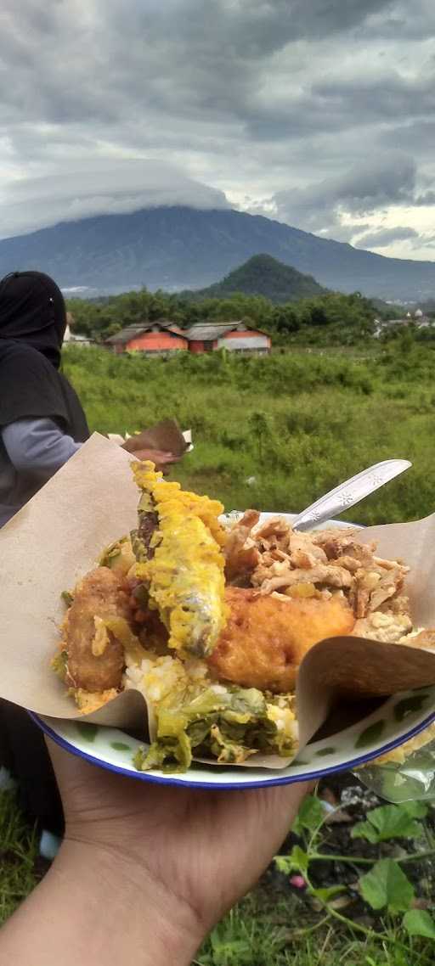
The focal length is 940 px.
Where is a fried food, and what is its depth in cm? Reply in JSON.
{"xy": [182, 560], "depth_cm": 38.2}
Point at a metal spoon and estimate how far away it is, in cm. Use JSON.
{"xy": [349, 492], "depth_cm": 47.6}
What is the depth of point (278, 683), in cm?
38.0
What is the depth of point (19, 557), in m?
0.459
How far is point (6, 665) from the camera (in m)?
0.415
